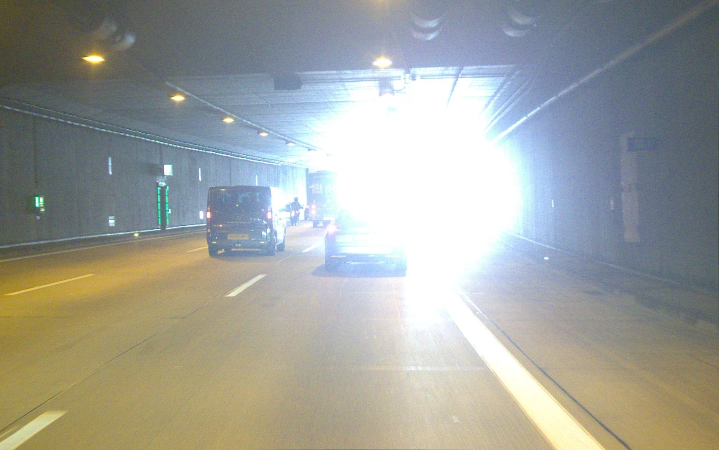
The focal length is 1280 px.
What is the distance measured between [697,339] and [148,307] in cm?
769

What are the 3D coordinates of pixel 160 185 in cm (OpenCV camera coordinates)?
(-901, -162, 5893)

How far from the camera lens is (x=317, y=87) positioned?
134 feet

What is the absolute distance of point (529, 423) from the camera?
8926 mm

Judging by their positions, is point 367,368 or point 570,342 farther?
point 570,342

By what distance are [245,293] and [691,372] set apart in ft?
34.5

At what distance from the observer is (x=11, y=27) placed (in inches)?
1177

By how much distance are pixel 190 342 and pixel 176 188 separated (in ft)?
161

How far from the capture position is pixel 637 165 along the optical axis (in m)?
25.0

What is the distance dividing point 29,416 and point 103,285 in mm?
13801

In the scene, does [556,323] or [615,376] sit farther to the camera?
[556,323]

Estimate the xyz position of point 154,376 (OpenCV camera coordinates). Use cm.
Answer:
(-176, 134, 1115)

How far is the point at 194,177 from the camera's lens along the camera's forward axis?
67023 mm

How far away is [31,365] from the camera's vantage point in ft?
38.7

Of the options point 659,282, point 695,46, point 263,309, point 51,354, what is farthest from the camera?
point 659,282

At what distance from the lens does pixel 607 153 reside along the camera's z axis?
93.6 feet

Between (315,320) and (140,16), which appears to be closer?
(315,320)

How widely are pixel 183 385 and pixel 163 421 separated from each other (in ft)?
5.79

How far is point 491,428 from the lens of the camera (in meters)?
8.66

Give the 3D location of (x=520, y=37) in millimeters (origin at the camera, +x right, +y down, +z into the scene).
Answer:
(4097, -4550, 32214)

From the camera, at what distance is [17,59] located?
109ft

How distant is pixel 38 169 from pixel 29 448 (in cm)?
3367

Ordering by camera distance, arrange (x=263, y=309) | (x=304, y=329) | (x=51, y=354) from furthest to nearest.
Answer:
1. (x=263, y=309)
2. (x=304, y=329)
3. (x=51, y=354)
